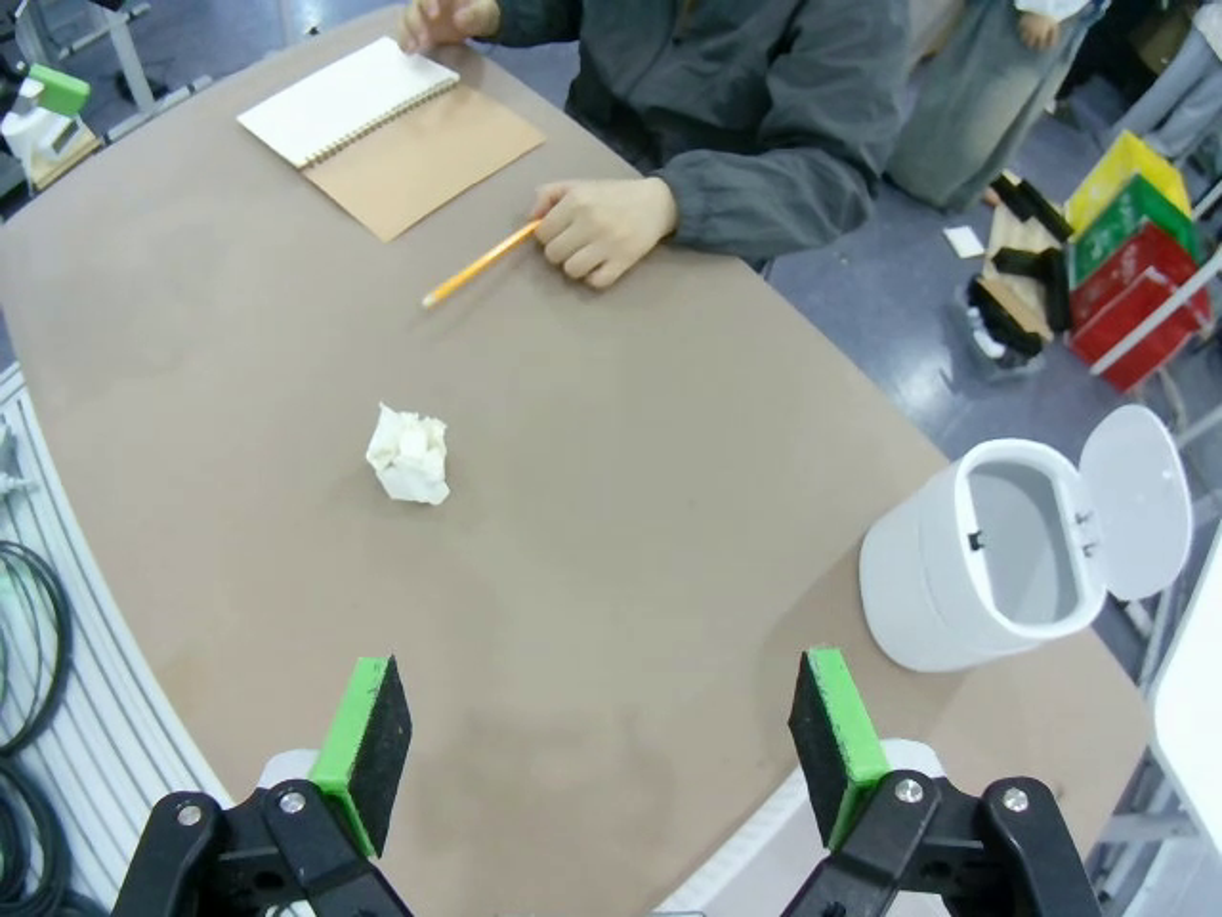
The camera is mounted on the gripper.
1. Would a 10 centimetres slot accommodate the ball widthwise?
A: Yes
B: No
A
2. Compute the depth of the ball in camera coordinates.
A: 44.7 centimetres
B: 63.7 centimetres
A
